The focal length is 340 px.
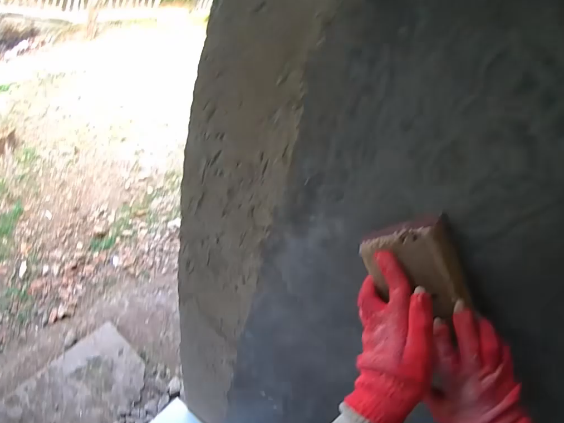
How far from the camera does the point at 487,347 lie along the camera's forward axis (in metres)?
0.271

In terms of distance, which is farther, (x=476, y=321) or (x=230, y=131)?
(x=230, y=131)

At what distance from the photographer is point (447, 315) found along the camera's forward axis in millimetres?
304

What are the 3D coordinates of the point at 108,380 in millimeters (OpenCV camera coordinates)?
(-1014, 875, 1551)

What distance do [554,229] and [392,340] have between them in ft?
0.637

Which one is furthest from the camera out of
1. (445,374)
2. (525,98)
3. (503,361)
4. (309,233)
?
(309,233)

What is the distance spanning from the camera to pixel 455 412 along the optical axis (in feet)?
0.881

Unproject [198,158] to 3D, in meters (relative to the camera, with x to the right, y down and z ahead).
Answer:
(-0.136, -0.087, 0.540)

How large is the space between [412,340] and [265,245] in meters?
0.297

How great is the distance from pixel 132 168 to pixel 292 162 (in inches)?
125.59

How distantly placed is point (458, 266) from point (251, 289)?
0.380m

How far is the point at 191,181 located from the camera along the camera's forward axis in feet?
1.904

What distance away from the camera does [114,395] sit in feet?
4.912

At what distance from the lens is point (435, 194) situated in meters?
0.318

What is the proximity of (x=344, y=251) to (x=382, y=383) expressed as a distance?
186mm

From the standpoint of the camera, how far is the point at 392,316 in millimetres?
304

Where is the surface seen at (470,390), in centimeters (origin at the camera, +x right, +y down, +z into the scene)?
(17.8, 17.5, 26.4)

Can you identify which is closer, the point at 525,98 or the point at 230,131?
the point at 525,98

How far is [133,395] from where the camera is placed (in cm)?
153.0

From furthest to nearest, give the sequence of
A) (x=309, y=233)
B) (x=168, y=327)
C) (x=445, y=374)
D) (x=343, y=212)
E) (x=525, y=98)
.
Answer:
(x=168, y=327), (x=309, y=233), (x=343, y=212), (x=445, y=374), (x=525, y=98)

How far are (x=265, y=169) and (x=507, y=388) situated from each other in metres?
0.395

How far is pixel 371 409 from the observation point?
26.0 cm

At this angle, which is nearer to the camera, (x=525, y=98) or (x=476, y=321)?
(x=525, y=98)
